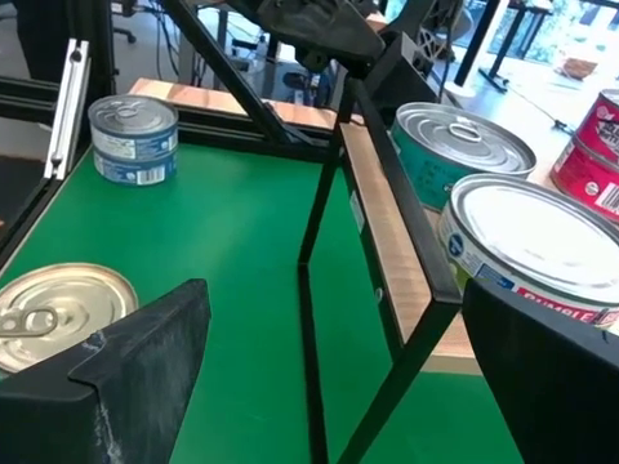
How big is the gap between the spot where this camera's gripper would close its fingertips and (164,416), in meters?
0.051

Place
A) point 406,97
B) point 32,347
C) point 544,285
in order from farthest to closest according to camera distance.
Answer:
1. point 406,97
2. point 32,347
3. point 544,285

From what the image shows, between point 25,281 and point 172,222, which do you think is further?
point 172,222

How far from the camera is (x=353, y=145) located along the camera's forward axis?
279mm

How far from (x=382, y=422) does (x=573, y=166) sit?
217 millimetres

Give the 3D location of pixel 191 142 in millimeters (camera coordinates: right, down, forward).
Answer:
(-149, -113, 527)

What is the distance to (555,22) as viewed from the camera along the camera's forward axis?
12.221 feet

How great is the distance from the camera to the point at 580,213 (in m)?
0.202

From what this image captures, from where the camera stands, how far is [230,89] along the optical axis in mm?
490

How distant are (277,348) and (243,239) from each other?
0.418ft

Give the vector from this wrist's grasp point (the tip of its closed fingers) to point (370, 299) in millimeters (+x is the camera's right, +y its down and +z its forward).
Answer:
(46, 44, 273)

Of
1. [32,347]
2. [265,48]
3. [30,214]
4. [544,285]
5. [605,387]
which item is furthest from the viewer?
[265,48]

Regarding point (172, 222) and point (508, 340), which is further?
point (172, 222)

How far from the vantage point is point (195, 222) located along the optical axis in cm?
41.4

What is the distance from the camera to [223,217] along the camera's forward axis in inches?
16.95

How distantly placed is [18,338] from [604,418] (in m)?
0.277

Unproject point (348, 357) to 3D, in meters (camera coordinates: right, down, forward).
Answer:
(0.030, 0.098, 0.328)

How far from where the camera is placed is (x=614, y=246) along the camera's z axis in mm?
185

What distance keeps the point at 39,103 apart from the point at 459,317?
53.6cm

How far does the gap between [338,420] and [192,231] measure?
0.219 metres

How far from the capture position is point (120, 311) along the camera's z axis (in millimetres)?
269

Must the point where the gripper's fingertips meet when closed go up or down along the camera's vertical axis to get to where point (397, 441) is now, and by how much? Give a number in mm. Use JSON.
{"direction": "down", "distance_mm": 124}

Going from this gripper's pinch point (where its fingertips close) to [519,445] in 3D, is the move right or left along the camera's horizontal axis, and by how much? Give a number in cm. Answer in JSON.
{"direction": "right", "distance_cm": 3.3}

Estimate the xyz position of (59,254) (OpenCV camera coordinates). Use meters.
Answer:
(-0.208, 0.019, 0.347)

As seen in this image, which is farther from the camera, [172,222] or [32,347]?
[172,222]

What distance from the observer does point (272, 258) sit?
397 mm

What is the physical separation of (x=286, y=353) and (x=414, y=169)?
169 millimetres
